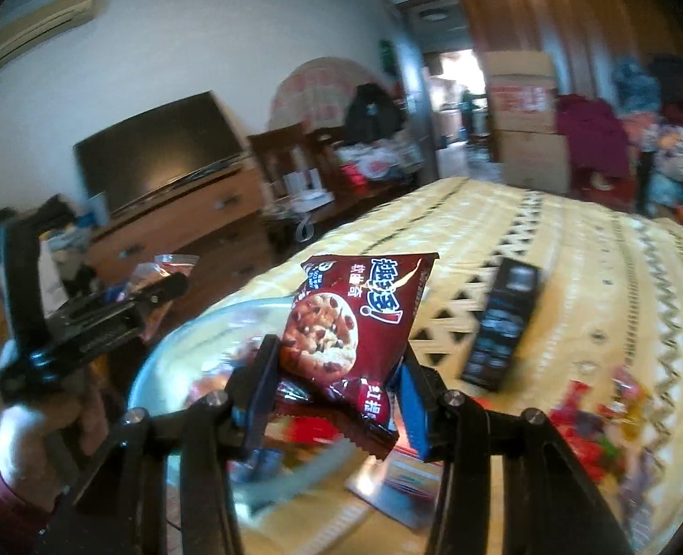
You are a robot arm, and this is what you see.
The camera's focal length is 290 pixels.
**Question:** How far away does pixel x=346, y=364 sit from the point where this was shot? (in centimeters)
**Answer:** 10.2 centimeters

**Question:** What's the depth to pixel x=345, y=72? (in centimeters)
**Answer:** 187.0 centimeters

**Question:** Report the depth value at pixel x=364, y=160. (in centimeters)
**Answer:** 186.3 centimeters

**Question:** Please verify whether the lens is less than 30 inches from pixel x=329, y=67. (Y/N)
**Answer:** N

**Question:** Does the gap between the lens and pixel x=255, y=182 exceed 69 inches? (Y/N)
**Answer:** N

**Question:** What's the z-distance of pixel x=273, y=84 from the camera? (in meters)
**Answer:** 1.531 meters

